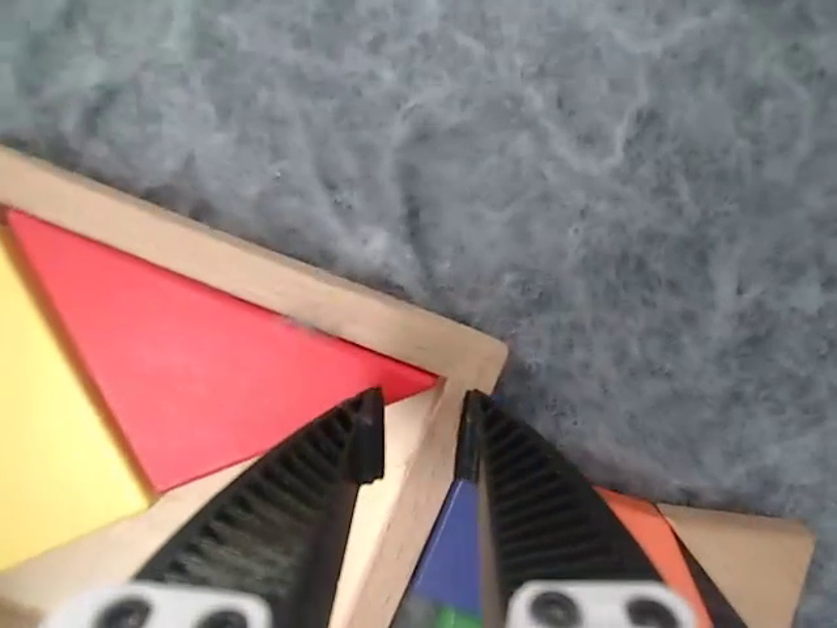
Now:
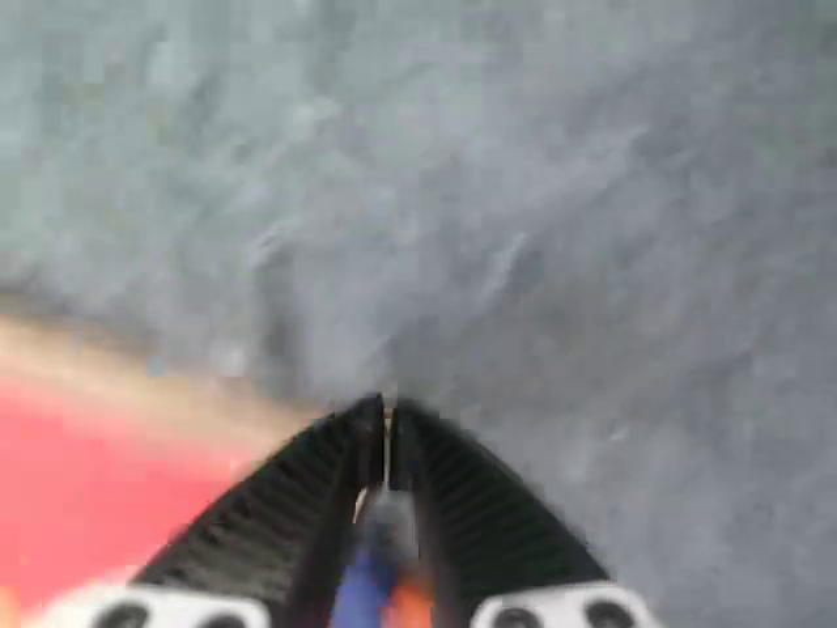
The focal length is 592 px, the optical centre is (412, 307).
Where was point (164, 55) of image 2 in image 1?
out of view
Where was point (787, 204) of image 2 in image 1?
out of view
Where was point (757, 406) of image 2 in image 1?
out of view
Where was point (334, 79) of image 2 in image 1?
out of view
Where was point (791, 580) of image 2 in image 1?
out of view
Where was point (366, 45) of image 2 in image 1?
out of view
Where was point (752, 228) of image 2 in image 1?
out of view
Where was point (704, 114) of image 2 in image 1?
out of view
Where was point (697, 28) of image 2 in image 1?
out of view
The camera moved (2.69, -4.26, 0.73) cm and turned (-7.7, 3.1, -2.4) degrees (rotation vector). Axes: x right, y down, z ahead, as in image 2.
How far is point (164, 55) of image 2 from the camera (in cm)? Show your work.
In image 1: out of view, so can't triangulate
Depth by eye ~ 9.9 cm
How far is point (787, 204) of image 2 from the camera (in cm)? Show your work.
In image 1: out of view, so can't triangulate
Depth by eye ~ 10.7 cm
